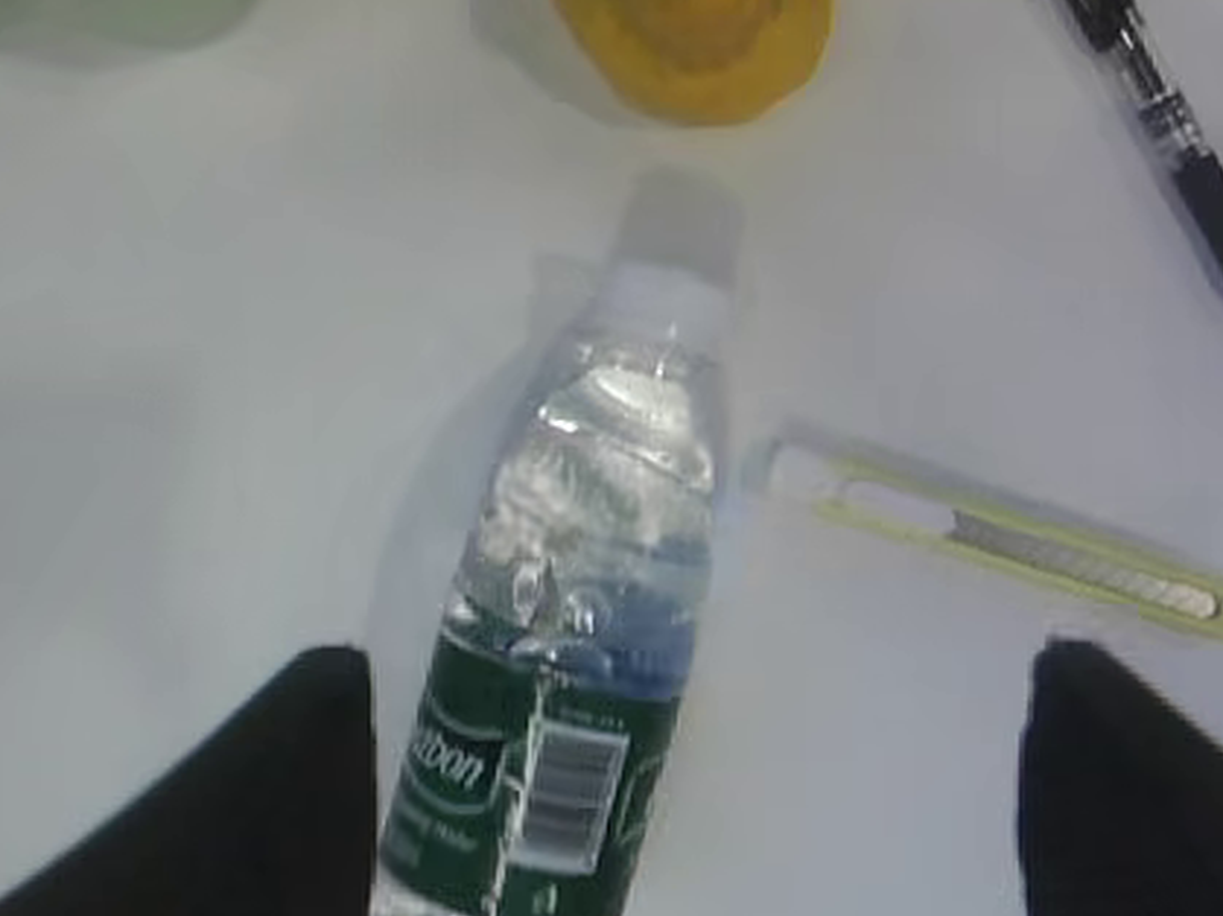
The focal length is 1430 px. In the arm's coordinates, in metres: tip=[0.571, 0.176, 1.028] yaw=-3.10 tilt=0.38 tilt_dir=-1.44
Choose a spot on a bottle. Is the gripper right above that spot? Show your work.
Bottle: at (553, 707)
Spot straight below the gripper: (719, 507)
Offset right in the picture ≈ -0.037 m
Offset up in the picture ≈ -0.042 m
Picture right, in the arm's axes = (cos(yaw), sin(yaw)) = (cos(-3.10), sin(-3.10)) = (-0.999, -0.042)
Picture up, in the arm's axes = (-sin(yaw), cos(yaw)) = (0.042, -0.999)
Move = offset right * picture right + offset up * picture up = -0.037 * (-0.999, -0.042) + (-0.042) * (0.042, -0.999) = (0.035, 0.044) m
New position = tip + move = (0.571, 0.176) + (0.035, 0.044) = (0.606, 0.220) m
Length of the move = sqrt(0.035^2 + 0.044^2) = 0.056 m
Lined up (within 0.02 m)? 0.056 >= 0.02, so no
